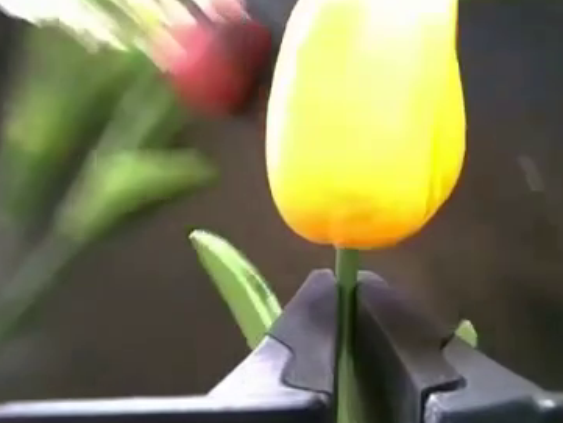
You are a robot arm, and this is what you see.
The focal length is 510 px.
farther from lens, the spot at [510, 197] or the yellow tulip @ [365, 89]: the spot at [510, 197]
distance camera to the spot at [345, 316]: 9 centimetres
spatial distance the spot at [237, 200] to the yellow tulip @ [365, 89]: 17 centimetres
